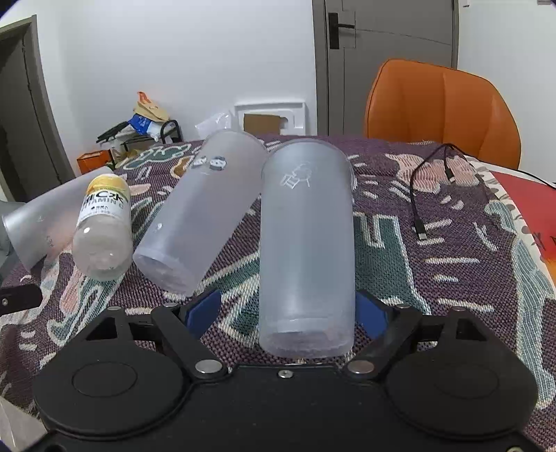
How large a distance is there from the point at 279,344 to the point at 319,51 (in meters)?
1.529

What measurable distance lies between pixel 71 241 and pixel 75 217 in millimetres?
32

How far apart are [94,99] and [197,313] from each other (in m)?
2.337

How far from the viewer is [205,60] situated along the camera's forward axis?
1312mm

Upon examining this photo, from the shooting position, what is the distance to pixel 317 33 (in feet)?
3.716

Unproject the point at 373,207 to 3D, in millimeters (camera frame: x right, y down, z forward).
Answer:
(91, -23, 257)

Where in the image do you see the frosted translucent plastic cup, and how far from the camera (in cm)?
[306, 243], 12.9 cm

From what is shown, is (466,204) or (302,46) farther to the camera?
(302,46)

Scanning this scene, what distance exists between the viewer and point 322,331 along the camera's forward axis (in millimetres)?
105

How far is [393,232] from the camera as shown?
22.6cm

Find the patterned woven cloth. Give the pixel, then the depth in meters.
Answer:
(434, 250), 0.205 meters

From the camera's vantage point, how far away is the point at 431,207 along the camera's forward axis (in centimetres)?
25.2

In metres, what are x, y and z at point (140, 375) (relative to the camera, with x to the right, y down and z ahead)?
(-0.034, 0.034, 0.047)

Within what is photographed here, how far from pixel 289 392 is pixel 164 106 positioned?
194.0 centimetres

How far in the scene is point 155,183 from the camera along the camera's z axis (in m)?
0.340

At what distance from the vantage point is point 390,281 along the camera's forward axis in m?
0.185

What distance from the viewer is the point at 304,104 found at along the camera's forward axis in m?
1.423

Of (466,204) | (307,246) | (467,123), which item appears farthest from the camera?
(467,123)

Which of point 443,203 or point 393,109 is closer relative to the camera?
point 443,203
